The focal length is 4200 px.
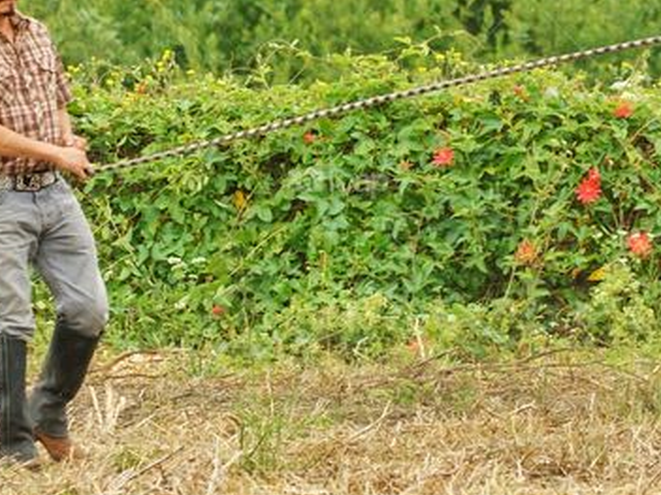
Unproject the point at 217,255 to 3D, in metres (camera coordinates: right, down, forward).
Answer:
(-0.65, 0.04, 24.00)

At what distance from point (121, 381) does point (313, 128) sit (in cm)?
296

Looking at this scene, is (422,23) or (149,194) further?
(422,23)

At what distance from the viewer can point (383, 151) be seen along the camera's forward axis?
23703mm

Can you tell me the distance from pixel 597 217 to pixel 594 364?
2.39 m

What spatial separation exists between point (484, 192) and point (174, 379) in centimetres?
287

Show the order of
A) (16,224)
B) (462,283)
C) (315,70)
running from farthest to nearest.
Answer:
(315,70) → (462,283) → (16,224)

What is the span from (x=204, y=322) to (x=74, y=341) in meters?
7.34

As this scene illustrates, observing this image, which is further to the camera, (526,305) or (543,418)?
(526,305)

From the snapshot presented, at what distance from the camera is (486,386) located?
20.2 m

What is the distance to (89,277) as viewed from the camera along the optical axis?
54.4 ft

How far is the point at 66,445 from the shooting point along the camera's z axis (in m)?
16.6

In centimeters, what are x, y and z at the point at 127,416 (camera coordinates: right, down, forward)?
(-93, 78, 1927)

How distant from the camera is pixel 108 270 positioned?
24.0 metres

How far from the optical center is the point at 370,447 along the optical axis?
56.0 feet

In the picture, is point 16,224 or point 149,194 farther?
point 149,194

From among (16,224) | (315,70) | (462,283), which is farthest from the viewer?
(315,70)

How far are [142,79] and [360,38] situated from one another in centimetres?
3189

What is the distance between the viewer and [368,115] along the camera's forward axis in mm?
23888

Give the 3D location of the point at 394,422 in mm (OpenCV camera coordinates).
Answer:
(283, 773, 18554)

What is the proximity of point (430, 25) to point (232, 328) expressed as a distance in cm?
3337

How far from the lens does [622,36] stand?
5498 cm

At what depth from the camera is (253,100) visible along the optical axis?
24.3m
